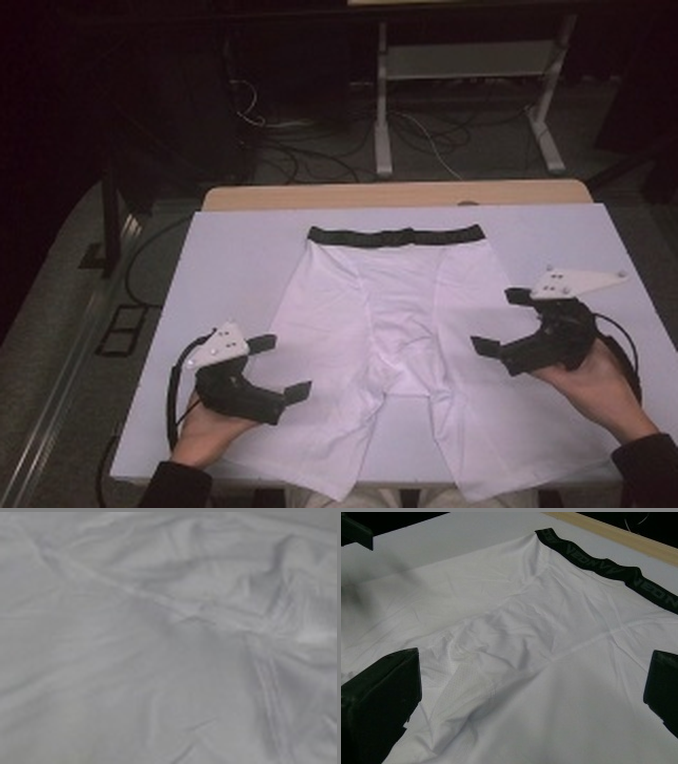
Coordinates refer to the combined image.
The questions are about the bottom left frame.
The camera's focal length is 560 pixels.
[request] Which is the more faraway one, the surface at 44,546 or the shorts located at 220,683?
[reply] The surface at 44,546
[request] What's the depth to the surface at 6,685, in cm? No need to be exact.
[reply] 20 cm
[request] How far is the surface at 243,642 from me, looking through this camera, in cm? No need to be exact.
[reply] 23 cm
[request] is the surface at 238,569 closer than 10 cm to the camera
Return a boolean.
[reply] False
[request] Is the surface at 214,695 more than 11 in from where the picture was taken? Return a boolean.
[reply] False
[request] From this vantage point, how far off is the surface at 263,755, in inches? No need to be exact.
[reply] 7 in
